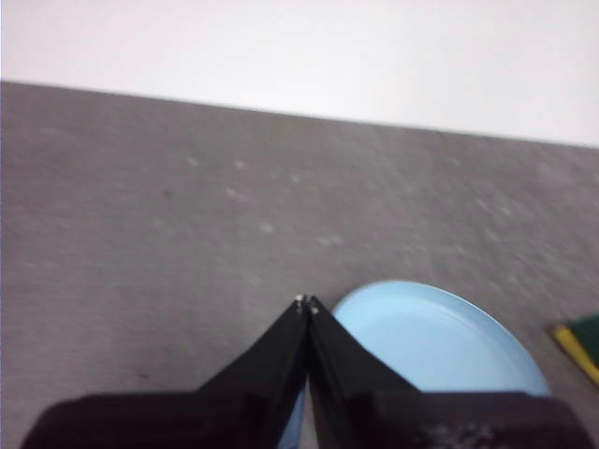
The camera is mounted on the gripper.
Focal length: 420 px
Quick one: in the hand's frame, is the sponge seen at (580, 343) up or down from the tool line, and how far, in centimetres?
20.0 cm down
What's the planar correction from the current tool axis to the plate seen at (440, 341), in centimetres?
13.2 cm right, then 18.4 cm down
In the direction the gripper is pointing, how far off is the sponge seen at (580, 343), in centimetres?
25.9 cm
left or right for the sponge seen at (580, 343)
right
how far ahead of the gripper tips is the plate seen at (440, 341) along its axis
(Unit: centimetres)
24.0 cm
